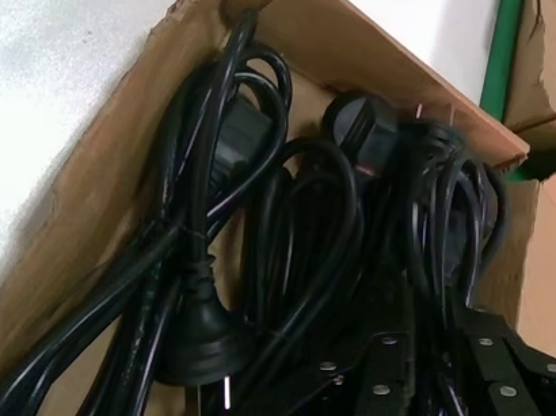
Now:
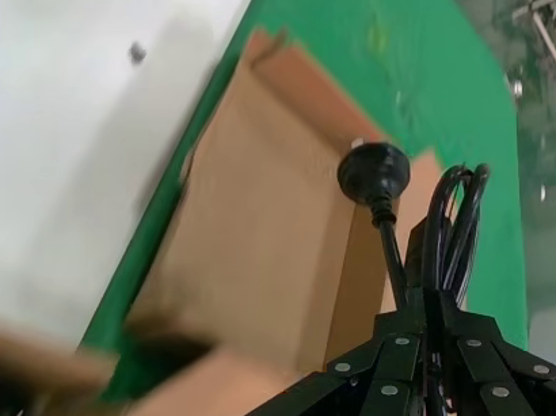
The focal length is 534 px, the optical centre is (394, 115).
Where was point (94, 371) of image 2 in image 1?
[520, 147]
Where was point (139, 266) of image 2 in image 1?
[499, 90]
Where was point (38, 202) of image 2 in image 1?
[429, 33]
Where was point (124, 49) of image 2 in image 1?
out of view
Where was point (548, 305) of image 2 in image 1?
out of view
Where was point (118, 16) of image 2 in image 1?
out of view
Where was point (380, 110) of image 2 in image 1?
out of view
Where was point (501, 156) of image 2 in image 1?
out of view
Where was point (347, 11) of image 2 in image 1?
out of view
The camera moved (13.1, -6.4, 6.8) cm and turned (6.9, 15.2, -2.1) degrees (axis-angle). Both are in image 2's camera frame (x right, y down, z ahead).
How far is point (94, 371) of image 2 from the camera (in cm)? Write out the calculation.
Same point in image 1: (520, 147)
Lens distortion: small
Corrected for the turn = (520, 147) rotated by (-6.9, -15.2, 2.1) degrees = (374, 213)
Shift in x = 374 - 94 = 280 px
Pixels from centre = 374 - 394 = -20 px
Depth = (focal length * move right - pixels from centre * move ahead) / shift = (534 * 13.1 - (-20) * 6.8) / 280 = (6995.4 - (-136)) / 280 = 7131.4 / 280 = 25.5 cm
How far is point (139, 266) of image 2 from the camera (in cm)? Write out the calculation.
Same point in image 1: (499, 90)
Lens distortion: small
Corrected for the turn = (499, 90) rotated by (-6.9, -15.2, 2.1) degrees = (356, 156)
Shift in x = 356 - 139 = 217 px
Pixels from centre = 356 - 394 = -38 px
Depth = (focal length * move right - pixels from centre * move ahead) / shift = (534 * 13.1 - (-38) * 6.8) / 217 = (6995.4 - (-258.4)) / 217 = 7253.8 / 217 = 33.4 cm
